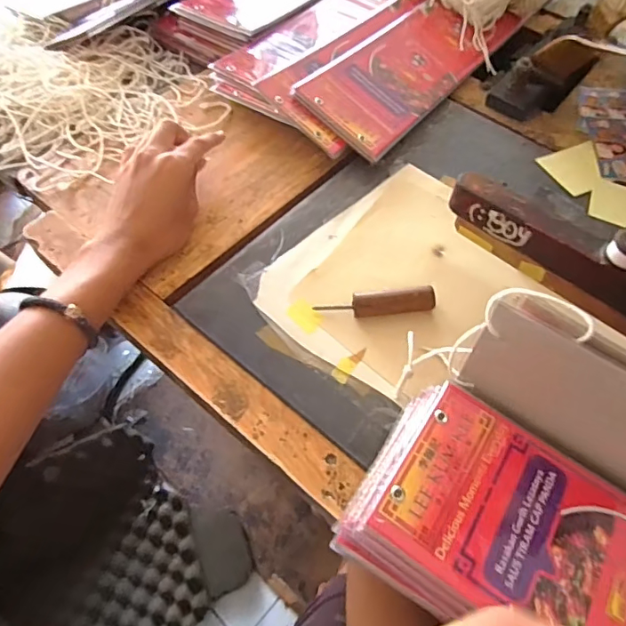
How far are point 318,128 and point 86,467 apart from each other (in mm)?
933

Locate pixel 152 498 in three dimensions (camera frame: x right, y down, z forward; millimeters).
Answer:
(-341, 395, 1135)

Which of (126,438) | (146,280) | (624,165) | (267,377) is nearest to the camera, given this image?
(267,377)

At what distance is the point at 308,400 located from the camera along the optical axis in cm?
36.8

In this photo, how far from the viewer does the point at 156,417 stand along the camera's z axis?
4.154 ft

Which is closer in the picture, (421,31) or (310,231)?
(310,231)

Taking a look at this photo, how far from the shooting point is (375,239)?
0.44 meters

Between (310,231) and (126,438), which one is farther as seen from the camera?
(126,438)

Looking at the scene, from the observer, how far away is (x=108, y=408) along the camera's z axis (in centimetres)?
127.8

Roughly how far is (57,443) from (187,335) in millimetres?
866

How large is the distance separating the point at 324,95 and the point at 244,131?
0.315ft

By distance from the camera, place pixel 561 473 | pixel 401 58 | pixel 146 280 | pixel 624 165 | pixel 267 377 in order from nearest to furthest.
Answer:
pixel 561 473 < pixel 267 377 < pixel 146 280 < pixel 624 165 < pixel 401 58

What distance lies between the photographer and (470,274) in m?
0.41

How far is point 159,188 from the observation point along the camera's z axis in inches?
15.93

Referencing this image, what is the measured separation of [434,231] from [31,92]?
44.9 centimetres

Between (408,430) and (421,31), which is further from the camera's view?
(421,31)

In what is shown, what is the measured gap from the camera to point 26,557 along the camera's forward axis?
106.7 centimetres

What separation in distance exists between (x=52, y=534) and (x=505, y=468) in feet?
3.47

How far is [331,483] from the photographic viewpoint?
340 millimetres

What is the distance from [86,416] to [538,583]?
1120 millimetres

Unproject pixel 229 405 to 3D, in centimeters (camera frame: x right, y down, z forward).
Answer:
(-5.8, 6.5, 36.7)

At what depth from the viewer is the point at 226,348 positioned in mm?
389

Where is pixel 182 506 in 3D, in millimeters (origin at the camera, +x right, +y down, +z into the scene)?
(-279, 417, 1143)
